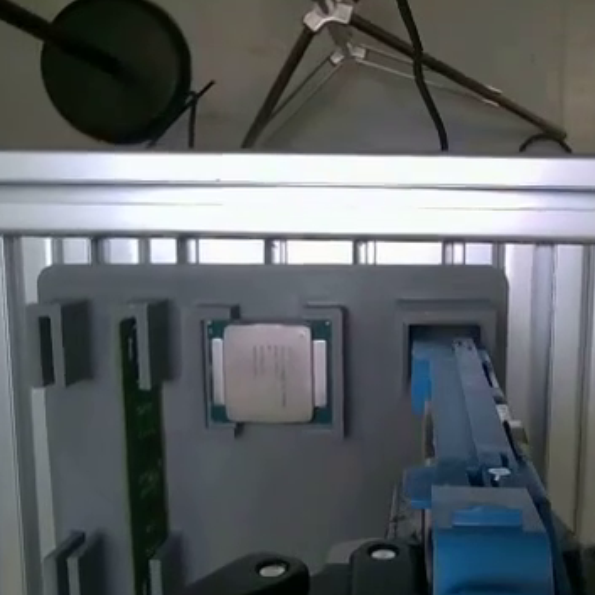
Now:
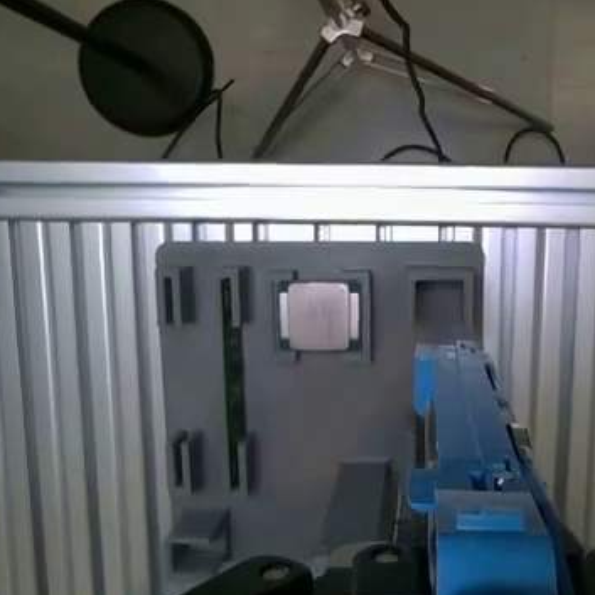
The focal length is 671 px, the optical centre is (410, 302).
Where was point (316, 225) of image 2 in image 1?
[267, 240]
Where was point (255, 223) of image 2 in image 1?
[182, 238]
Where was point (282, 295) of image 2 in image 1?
[215, 342]
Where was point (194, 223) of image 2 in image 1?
[97, 238]
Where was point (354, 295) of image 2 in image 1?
[320, 343]
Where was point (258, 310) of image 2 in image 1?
[184, 362]
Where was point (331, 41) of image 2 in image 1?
[315, 29]
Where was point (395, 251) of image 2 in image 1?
[378, 279]
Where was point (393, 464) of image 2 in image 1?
hidden
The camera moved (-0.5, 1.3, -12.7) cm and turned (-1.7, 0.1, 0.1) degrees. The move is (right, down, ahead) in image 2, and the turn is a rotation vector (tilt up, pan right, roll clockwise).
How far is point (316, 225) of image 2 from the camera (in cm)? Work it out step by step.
Same point in image 1: (267, 240)
Lens distortion: small
Corrected for the turn = (267, 240) rotated by (1.7, -0.1, -0.1) degrees = (265, 220)
Parallax in x = 265 - 316 = -51 px
Pixels from centre = 265 - 410 = -145 px
Depth = (focal length * move right - pixels from centre * move ahead) / parallax = (671 * (-0.5) - (-145) * (-12.7)) / (-51) = (-335.5 - 1841.5) / (-51) = -2177 / (-51) = 42.7 cm
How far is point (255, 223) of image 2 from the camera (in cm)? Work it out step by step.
Same point in image 1: (182, 238)
Lens distortion: small
Corrected for the turn = (182, 238) rotated by (1.7, -0.1, -0.1) degrees = (180, 218)
Parallax in x = 180 - 255 = -75 px
Pixels from centre = 180 - 410 = -230 px
Depth = (focal length * move right - pixels from centre * move ahead) / parallax = (671 * (-0.5) - (-230) * (-12.7)) / (-75) = (-335.5 - 2921) / (-75) = -3256.5 / (-75) = 43.4 cm
